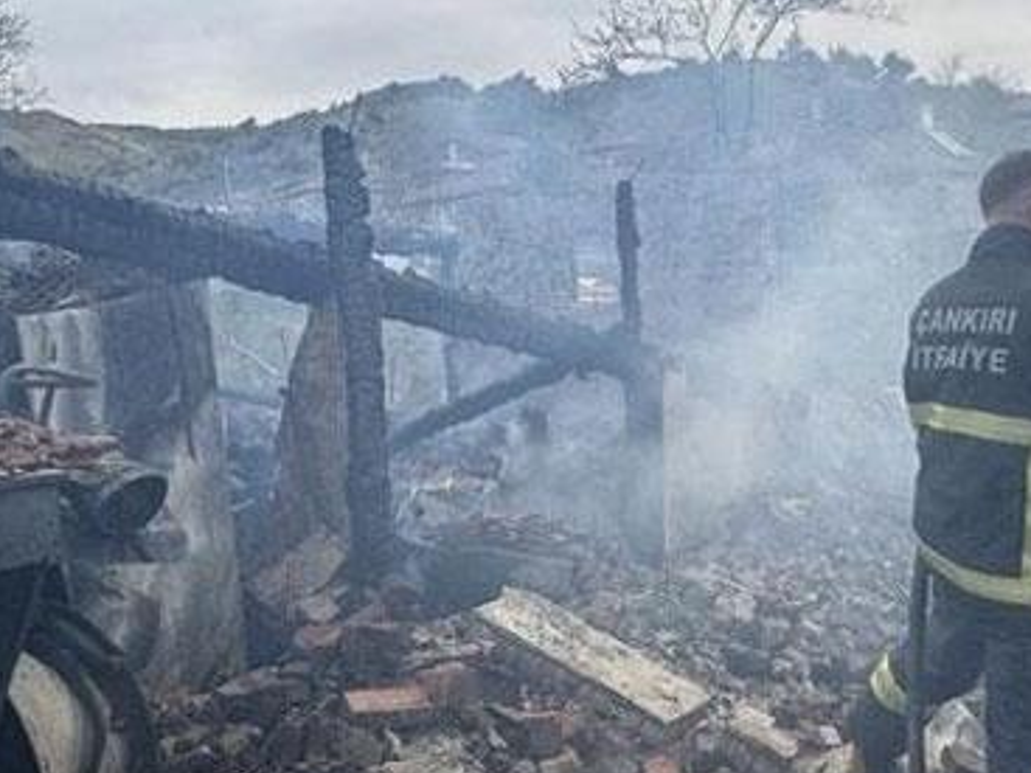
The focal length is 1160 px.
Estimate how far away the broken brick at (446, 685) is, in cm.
509.8
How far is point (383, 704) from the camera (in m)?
4.922
